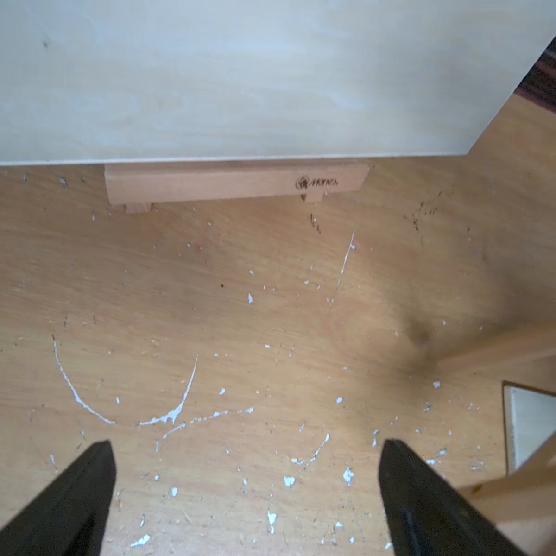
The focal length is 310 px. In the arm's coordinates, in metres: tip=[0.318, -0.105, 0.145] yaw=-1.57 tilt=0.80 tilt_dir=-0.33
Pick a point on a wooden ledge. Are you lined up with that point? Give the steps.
Wooden ledge: at (232, 183)
Going straight down, the gripper lands at: (179, 410)
Error right in the picture ~ 0.021 m
Error up in the picture ~ 0.141 m
Picture right, in the arm's axes = (cos(yaw), sin(yaw)) = (cos(-1.57), sin(-1.57)) = (0.001, -1.000)
Picture up, in the arm's axes = (-sin(yaw), cos(yaw)) = (1.000, 0.001)
Move = error right * picture right + error up * picture up = 0.021 * (0.001, -1.000) + 0.141 * (1.000, 0.001) = (0.141, -0.021) m
New position = tip + move = (0.318, -0.105) + (0.141, -0.021) = (0.459, -0.126) m
Distance to move = sqrt(0.141**2 + (-0.021)**2) = 0.143 m
Lined up (within 0.02 m)? 0.143 >= 0.02, so no
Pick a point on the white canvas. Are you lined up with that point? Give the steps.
White canvas: at (170, 77)
Going straight down, the gripper lands at: (179, 410)
Error right in the picture ~ -0.027 m
Error up in the picture ~ 0.169 m
Picture right, in the arm's axes = (cos(yaw), sin(yaw)) = (cos(-1.57), sin(-1.57)) = (0.001, -1.000)
Picture up, in the arm's axes = (-sin(yaw), cos(yaw)) = (1.000, 0.001)
Move = error right * picture right + error up * picture up = -0.027 * (0.001, -1.000) + 0.169 * (1.000, 0.001) = (0.169, 0.027) m
New position = tip + move = (0.318, -0.105) + (0.169, 0.027) = (0.487, -0.078) m
Distance to move = sqrt(0.169**2 + 0.027**2) = 0.171 m
Lined up (within 0.02 m)? 0.171 >= 0.02, so no
